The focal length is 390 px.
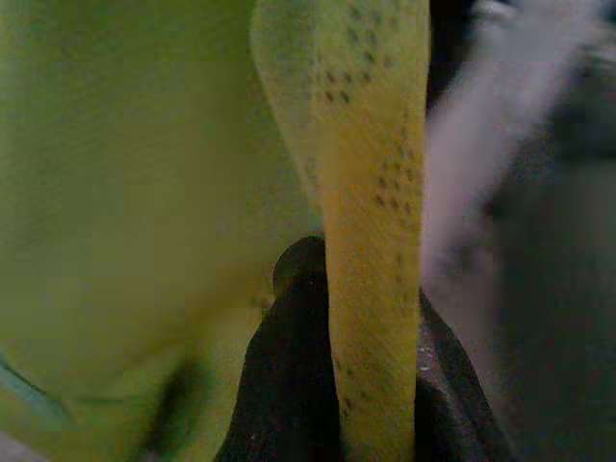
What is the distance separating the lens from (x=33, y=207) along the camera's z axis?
0.08 m

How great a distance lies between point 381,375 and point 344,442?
1.1 centimetres

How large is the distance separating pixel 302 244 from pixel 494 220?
3.117ft

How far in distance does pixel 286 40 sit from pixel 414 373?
52 mm

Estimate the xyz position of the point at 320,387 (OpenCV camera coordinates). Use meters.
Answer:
(0.002, 0.023, 0.056)

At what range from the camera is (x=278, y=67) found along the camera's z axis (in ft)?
0.20

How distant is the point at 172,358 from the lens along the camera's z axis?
0.12 meters

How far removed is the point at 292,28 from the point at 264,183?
3.5cm

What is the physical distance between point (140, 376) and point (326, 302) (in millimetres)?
87

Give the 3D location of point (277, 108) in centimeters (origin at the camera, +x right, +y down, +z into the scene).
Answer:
(-0.5, -2.0, 6.5)

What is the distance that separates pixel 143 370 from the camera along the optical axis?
0.395 ft

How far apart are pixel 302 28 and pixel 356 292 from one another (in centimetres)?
3.8

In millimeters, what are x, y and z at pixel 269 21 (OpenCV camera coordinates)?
(-6, -31, 58)

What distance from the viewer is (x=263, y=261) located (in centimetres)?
9.8

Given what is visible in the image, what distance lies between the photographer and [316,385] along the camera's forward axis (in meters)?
0.06

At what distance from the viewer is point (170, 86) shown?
0.07 meters

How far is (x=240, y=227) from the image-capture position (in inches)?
3.67

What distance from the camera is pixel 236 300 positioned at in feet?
0.35
